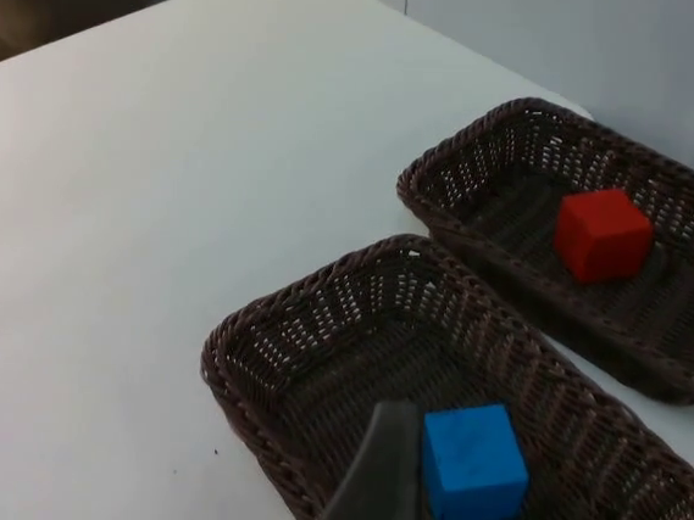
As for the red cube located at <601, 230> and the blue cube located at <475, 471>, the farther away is the red cube.
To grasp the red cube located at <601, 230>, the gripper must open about 7.5 cm.
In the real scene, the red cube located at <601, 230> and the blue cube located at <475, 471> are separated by 21.7 cm, point to point.
